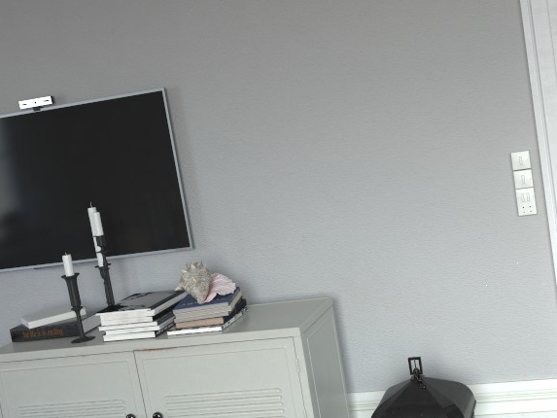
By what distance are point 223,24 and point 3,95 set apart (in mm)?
955

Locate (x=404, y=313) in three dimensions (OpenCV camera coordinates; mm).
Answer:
(456, 378, 3087)

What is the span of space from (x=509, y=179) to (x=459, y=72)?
15.9 inches

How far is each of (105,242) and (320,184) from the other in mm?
776

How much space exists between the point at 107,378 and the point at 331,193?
39.0 inches

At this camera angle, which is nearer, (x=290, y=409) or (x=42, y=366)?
(x=290, y=409)

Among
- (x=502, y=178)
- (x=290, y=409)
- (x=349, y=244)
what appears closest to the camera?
(x=290, y=409)

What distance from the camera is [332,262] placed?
3146 millimetres

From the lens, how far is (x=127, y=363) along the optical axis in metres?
2.87

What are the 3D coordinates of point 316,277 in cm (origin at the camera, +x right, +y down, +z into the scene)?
(14, 25, 317)

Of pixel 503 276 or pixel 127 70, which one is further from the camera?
pixel 127 70

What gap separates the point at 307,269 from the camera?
3.18 meters

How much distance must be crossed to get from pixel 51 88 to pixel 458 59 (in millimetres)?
1565

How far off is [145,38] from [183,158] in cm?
46

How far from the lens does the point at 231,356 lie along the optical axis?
9.03 ft

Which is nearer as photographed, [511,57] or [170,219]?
[511,57]

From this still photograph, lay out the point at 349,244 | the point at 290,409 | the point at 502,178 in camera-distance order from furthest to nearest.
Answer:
the point at 349,244 > the point at 502,178 > the point at 290,409

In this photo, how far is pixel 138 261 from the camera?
3401 mm

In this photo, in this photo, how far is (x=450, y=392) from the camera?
2637 millimetres

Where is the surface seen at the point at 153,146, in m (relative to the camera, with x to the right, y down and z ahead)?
(-0.46, -0.23, 3.26)

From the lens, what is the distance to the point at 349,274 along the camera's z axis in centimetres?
313

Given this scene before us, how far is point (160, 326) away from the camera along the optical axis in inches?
113

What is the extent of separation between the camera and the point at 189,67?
3210 mm
